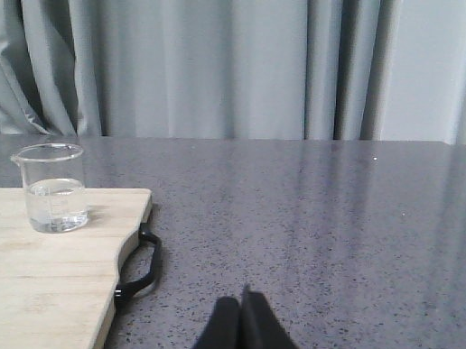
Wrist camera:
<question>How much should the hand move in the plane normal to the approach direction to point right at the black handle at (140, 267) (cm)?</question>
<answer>left 7.8cm; down 9.4cm</answer>
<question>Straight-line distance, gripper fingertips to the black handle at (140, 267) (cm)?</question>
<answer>approx 24.1cm</answer>
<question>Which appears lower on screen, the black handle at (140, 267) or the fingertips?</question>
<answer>the fingertips</answer>
